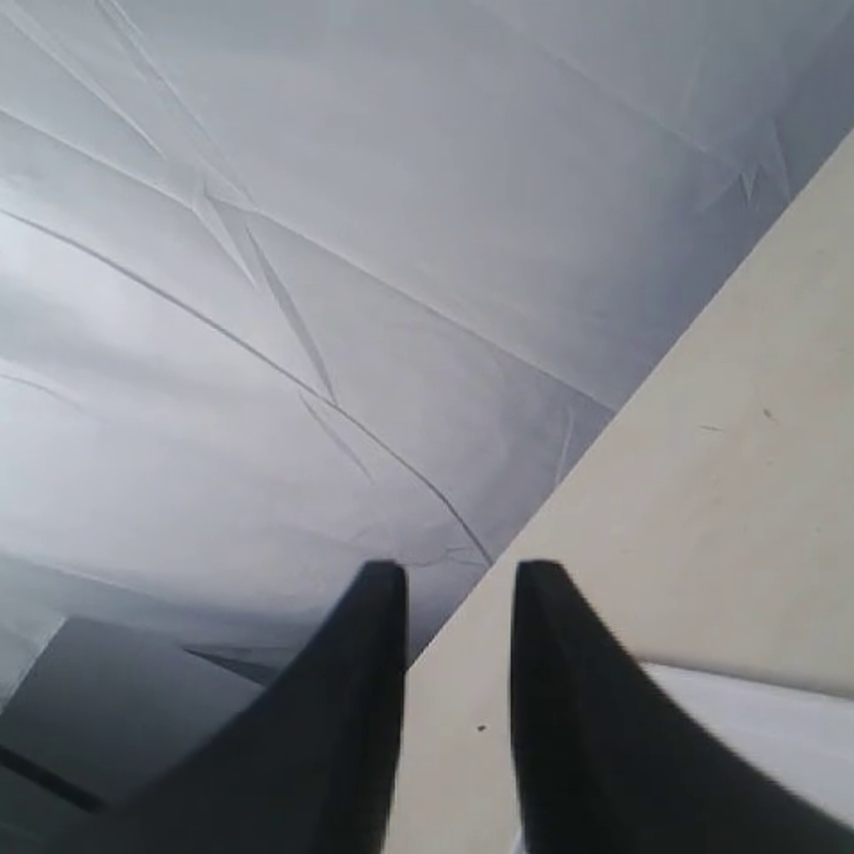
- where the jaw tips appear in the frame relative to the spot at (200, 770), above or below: Above.
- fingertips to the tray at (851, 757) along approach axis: 6.3 inches.
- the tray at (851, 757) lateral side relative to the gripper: Right.
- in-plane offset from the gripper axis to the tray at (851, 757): 5.8 inches to the right; 6.8 inches down.
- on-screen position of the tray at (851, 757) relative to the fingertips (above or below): Below.
